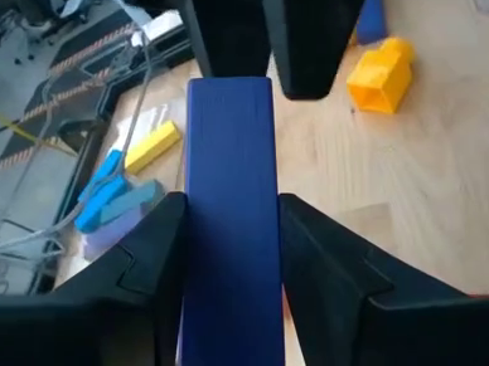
Someone says the long blue block @ (233, 335) is farther from the camera than the yellow block @ (165, 135). Are they right? Answer: No.
If a level laser beam moves upward across the image from its bottom, which of the long blue block @ (233, 335) or the yellow block @ (165, 135) does it cross first? Answer: The long blue block.
Cropping slivers off the image's lower edge, which object is lost sooner, the yellow block @ (165, 135) or the long blue block @ (233, 335)? Answer: The long blue block.
Would the long blue block @ (233, 335) need a longer hook than the yellow block @ (165, 135) to pull it in to the camera? Answer: No.
